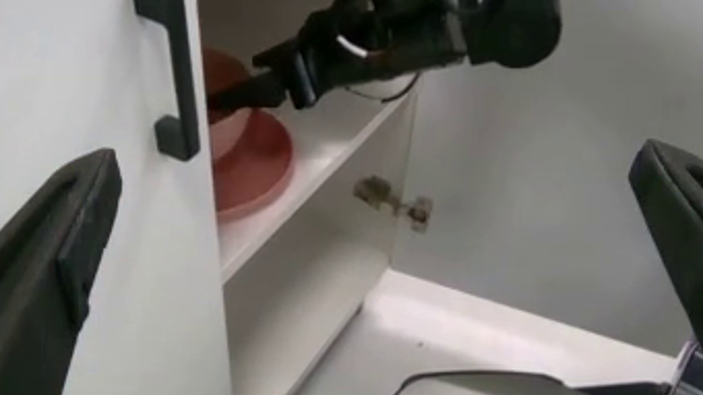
Input: Tell me which of the point at column 311, row 56 and the point at column 56, row 331 sits nearer to the lens.
Output: Pretty sure it's the point at column 56, row 331.
Input: What's the camera depth reading for the point at column 482, row 17? In millimeters, please.
Output: Looks like 521 mm.
Input: Is the point at column 590, row 38 nearer to the camera than the point at column 340, row 27, or the other way round?
Output: The point at column 340, row 27 is closer.
